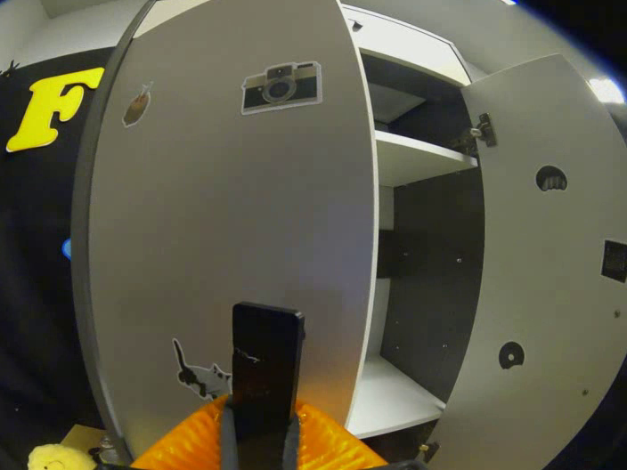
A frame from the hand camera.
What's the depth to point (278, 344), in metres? 0.089 metres.
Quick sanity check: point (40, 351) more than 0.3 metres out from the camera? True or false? False.
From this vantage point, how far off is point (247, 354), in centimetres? 9.1 centimetres.
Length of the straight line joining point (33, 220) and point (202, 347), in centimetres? 16.9 centimetres.
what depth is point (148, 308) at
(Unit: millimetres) 132 millimetres.
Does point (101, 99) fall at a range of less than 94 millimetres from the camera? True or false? False.
